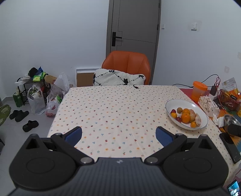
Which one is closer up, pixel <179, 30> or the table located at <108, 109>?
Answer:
The table located at <108, 109>
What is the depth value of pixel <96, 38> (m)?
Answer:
1.497 m
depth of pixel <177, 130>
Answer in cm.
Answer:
36.1 cm
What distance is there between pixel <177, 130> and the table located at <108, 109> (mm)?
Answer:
286 mm
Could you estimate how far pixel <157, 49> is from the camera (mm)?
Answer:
1737 mm
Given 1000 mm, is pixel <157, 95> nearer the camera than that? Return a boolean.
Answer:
True
